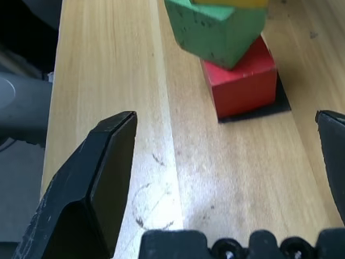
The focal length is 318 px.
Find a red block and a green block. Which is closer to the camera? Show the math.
Red block: at (241, 78), depth ~ 17.3 cm
Green block: at (214, 25), depth ~ 14.7 cm
Comparison: 14.7 < 17.3
Answer: green block
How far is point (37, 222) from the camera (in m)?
0.072
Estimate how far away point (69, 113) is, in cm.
22.9
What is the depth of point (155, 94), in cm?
22.4
